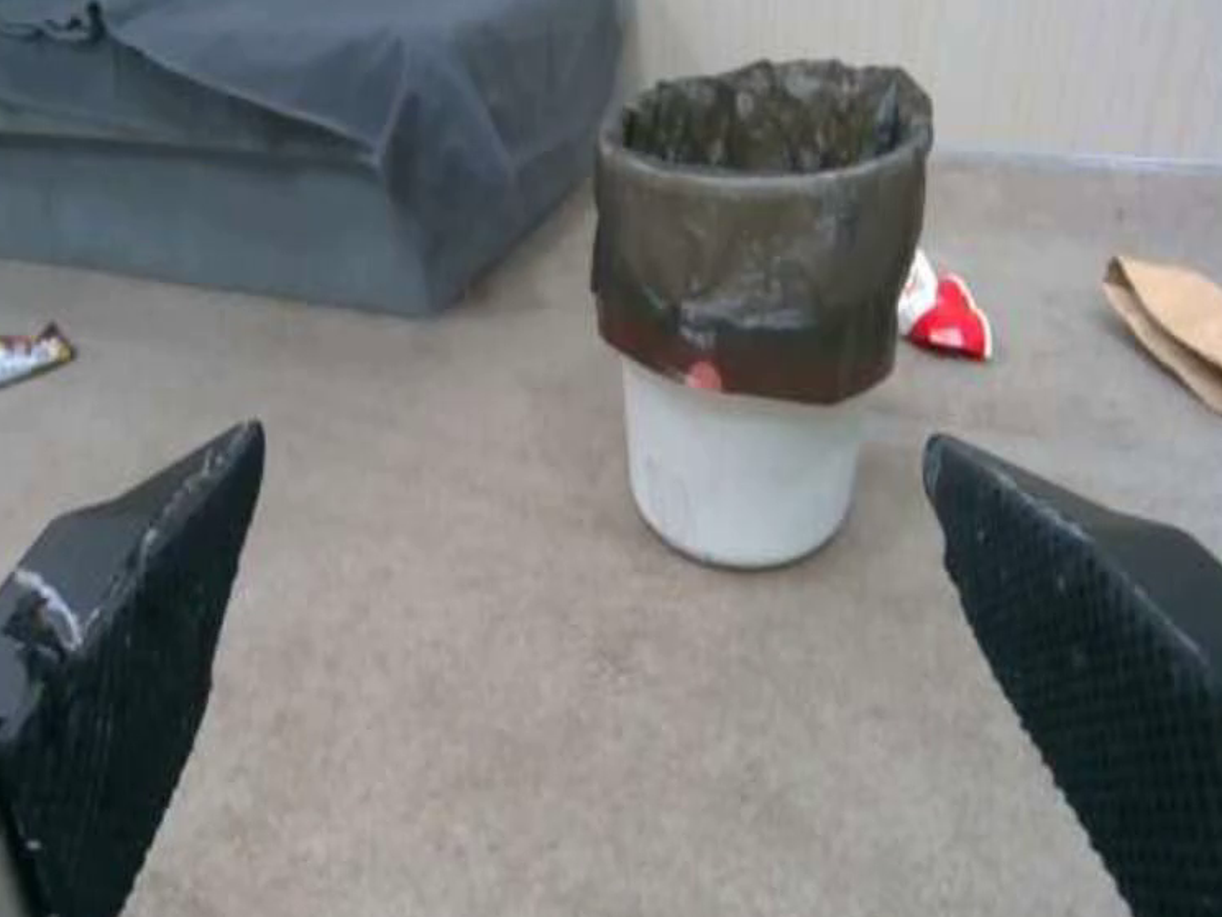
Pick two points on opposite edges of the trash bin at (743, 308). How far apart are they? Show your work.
Real span ≈ 22.5 cm
Edge pixels: (594, 293), (895, 325)
Span in the image = √((895 − 594)² + (325 − 293)²) = 303 px
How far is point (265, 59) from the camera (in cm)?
100.0
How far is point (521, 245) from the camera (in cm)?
128.7
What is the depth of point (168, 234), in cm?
125.6
